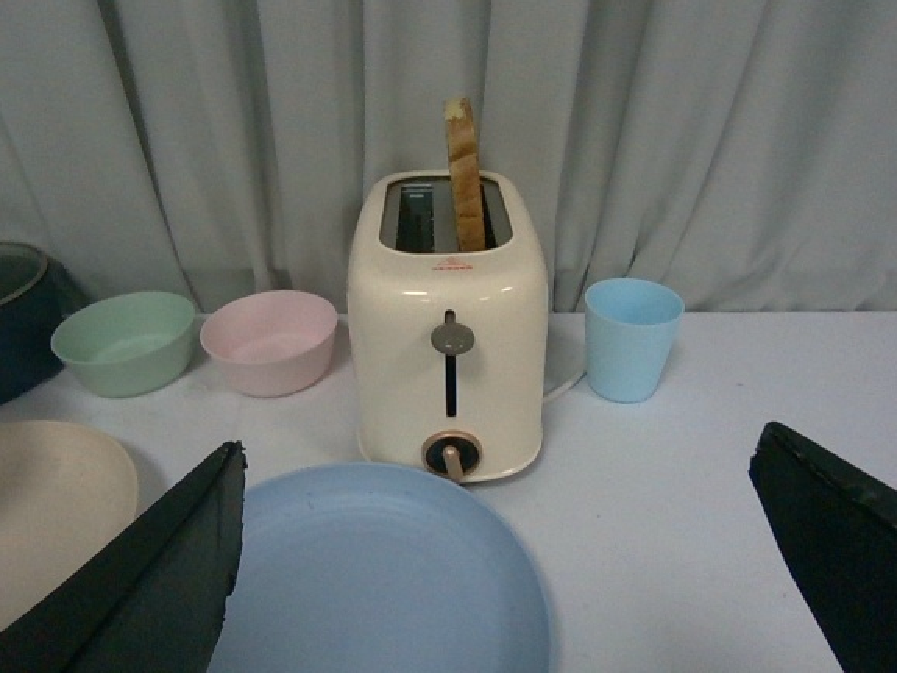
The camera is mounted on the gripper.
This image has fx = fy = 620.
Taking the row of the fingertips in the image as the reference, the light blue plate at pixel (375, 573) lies below it.
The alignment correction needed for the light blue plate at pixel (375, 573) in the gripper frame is 37 mm to the left and 253 mm down.
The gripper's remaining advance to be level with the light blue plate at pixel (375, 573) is 164 mm.
